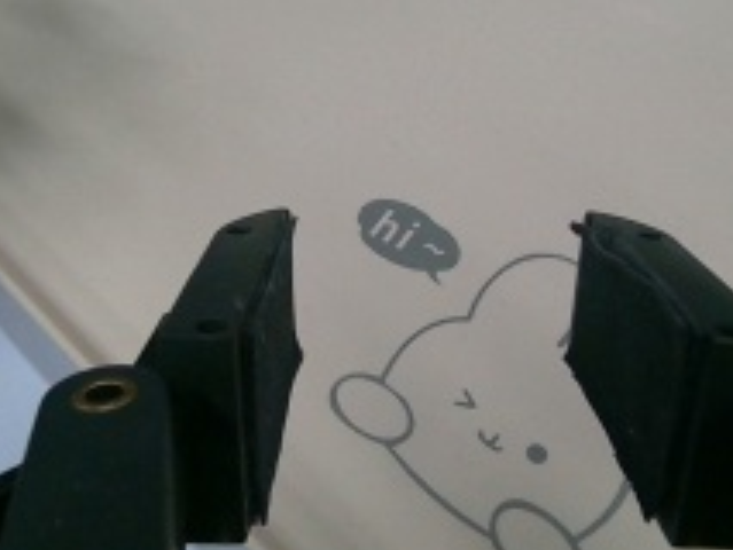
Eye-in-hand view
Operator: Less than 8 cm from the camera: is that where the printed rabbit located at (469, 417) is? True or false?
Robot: False.
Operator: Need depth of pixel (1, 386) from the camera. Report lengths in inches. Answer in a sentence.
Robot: From the viewpoint of this photo, pixel (1, 386) is 7.7 in away.
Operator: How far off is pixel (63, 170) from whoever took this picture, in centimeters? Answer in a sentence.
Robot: Pixel (63, 170) is at a depth of 23.5 cm.
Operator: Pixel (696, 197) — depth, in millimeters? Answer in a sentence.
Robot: Seen from the camera, pixel (696, 197) lies at a depth of 202 mm.
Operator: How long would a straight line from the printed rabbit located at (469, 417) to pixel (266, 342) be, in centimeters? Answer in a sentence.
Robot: The estimated distance from pixel (266, 342) to the printed rabbit located at (469, 417) is 10.1 cm.
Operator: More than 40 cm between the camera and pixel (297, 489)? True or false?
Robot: False.
